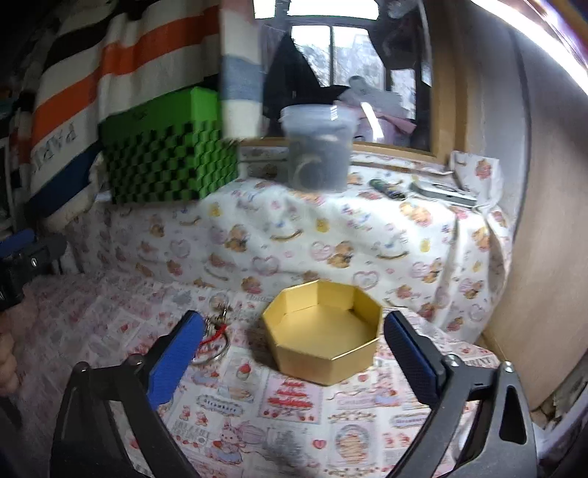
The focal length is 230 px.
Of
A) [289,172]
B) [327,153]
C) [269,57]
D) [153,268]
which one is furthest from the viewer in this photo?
[269,57]

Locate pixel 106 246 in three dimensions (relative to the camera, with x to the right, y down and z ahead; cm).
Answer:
(-36.6, -0.2, 32.8)

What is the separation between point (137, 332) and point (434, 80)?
0.631 m

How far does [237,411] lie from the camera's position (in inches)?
6.10

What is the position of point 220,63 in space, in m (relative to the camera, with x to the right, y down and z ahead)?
(-0.091, -0.229, 0.198)

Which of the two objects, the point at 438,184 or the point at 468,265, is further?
the point at 438,184

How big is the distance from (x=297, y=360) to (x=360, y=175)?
0.894 ft

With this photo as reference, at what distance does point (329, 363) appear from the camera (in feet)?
0.553

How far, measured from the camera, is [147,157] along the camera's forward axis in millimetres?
221

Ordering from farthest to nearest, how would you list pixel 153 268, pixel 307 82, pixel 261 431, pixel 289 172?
1. pixel 307 82
2. pixel 153 268
3. pixel 289 172
4. pixel 261 431

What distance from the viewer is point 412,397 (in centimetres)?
16.2

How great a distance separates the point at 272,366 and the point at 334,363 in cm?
7.2

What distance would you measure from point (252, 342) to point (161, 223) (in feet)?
0.687

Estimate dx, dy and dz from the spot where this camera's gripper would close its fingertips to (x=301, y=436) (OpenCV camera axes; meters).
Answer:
(0.005, 0.117, 0.007)

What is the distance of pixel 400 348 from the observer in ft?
0.275

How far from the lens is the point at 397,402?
158 millimetres

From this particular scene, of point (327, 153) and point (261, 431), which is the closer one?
point (261, 431)

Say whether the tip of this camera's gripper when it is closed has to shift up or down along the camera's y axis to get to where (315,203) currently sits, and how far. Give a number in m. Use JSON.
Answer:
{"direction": "up", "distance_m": 0.086}

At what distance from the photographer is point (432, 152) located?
34.2 cm

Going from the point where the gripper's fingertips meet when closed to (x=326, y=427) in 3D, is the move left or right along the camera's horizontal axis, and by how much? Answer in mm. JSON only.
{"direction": "right", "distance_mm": 26}

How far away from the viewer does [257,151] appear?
34.1 centimetres

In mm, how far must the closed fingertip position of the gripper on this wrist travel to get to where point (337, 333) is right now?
140

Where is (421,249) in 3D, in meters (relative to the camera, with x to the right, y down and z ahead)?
(0.157, 0.002, 0.248)

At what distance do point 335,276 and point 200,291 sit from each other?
197 mm

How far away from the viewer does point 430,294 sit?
27.8 cm

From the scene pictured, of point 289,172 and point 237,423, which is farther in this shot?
point 289,172

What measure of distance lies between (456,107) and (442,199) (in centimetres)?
22.6
